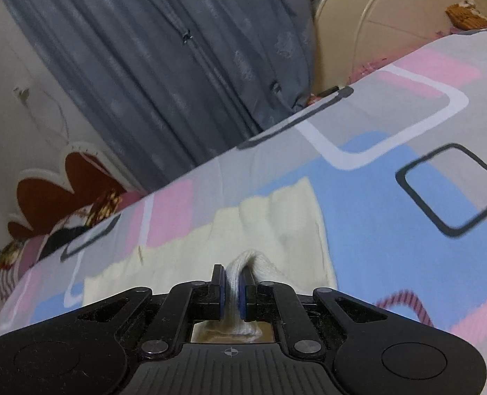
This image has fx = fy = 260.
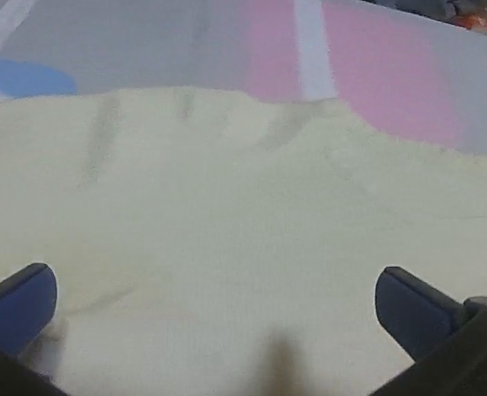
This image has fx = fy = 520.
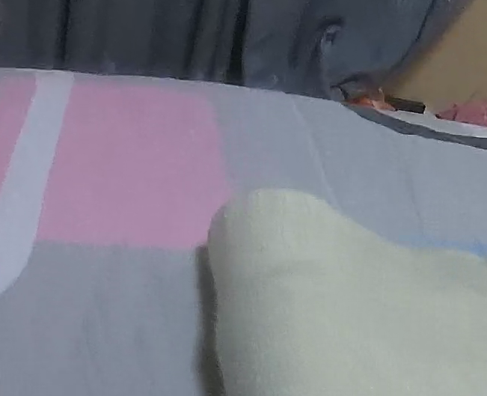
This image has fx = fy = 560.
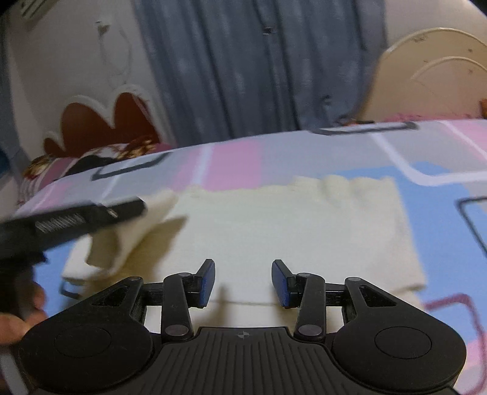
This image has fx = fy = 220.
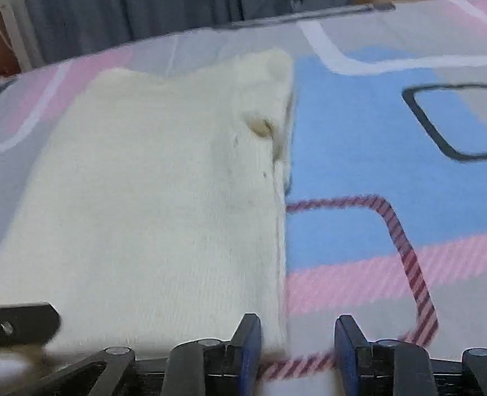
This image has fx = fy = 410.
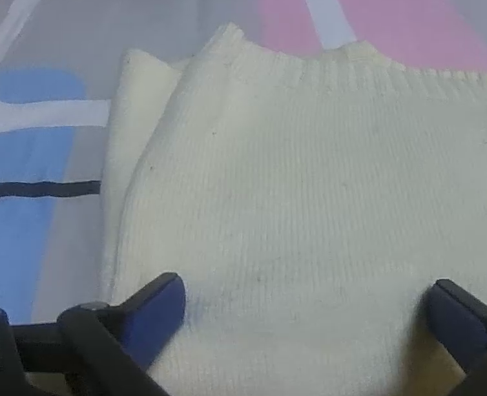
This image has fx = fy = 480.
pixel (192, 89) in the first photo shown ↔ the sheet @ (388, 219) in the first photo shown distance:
118.3 cm
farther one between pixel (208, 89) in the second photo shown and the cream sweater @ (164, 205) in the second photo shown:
Pixel (208, 89) in the second photo shown
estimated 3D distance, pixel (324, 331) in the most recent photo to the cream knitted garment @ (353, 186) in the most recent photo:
6.3 cm
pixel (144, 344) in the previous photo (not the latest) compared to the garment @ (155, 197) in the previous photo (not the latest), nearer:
Pixel (144, 344) in the previous photo (not the latest)
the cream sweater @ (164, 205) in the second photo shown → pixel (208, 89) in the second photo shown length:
9.3 cm
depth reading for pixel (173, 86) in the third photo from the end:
110.1 cm
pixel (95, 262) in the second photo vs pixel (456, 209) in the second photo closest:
Pixel (95, 262) in the second photo
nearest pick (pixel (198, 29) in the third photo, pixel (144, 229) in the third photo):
Pixel (144, 229) in the third photo
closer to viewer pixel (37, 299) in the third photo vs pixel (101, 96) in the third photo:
Pixel (37, 299) in the third photo
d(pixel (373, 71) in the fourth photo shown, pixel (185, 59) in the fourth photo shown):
99.5 cm
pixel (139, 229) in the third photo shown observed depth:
24.4 cm
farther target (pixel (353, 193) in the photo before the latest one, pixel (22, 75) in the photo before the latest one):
Pixel (22, 75) in the photo before the latest one
